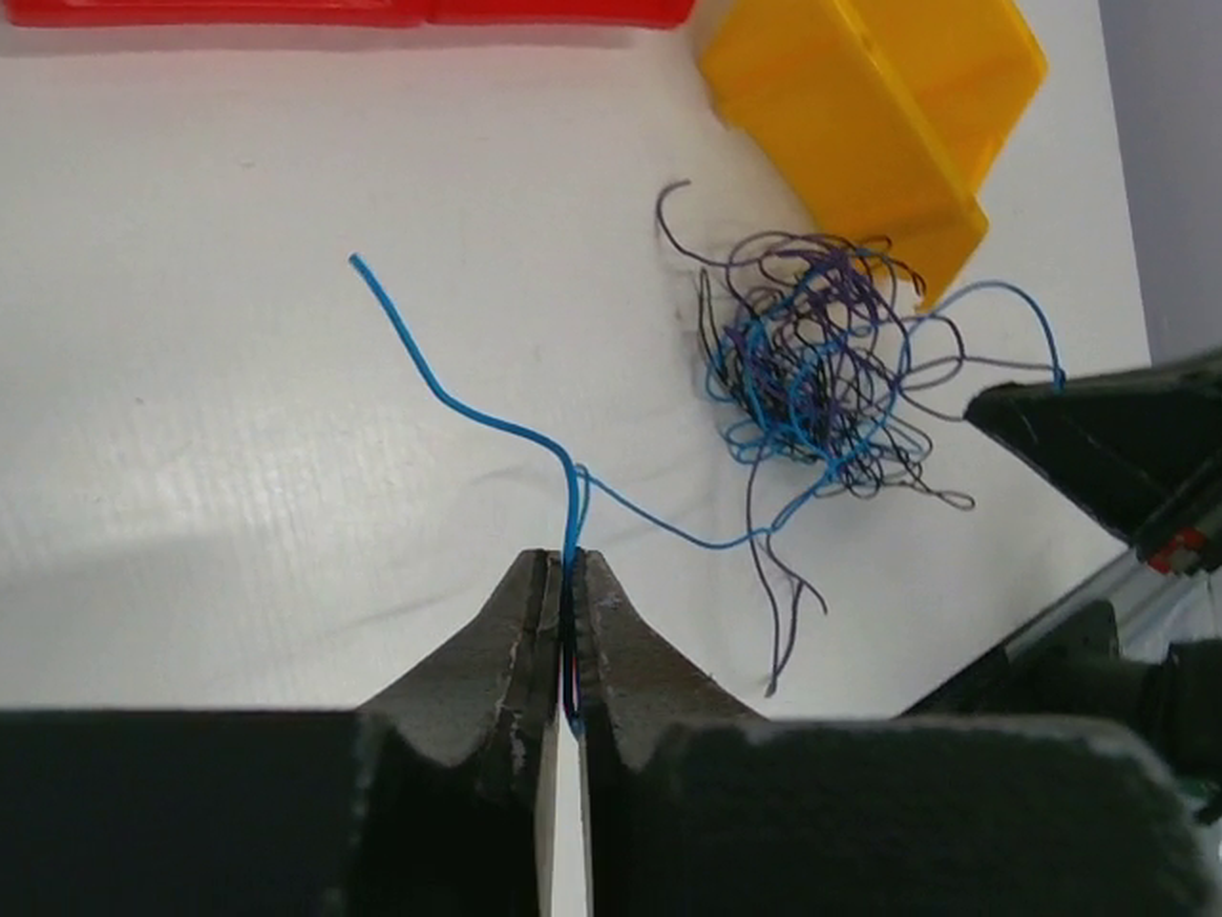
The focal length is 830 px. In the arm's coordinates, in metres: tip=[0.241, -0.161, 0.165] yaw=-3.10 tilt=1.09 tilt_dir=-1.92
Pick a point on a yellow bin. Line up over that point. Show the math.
Yellow bin: pixel (877, 90)
Spot straight below the gripper: (312, 553)
Error right in the image: about 0.201 m
Error up in the image: about 0.186 m
Image right, in the arm's axes = (cos(yaw), sin(yaw)) = (cos(-3.10), sin(-3.10)) = (-0.999, -0.042)
Image up, in the arm's axes = (-sin(yaw), cos(yaw)) = (0.042, -0.999)
Move = error right * image right + error up * image up = 0.201 * (-0.999, -0.042) + 0.186 * (0.042, -0.999) = (-0.193, -0.194) m
New position = tip + move = (0.241, -0.161) + (-0.193, -0.194) = (0.048, -0.355) m
Length of the move = sqrt((-0.193)^2 + (-0.194)^2) = 0.274 m
Lined up before moving (within 0.02 m)? 0.274 >= 0.02, so no
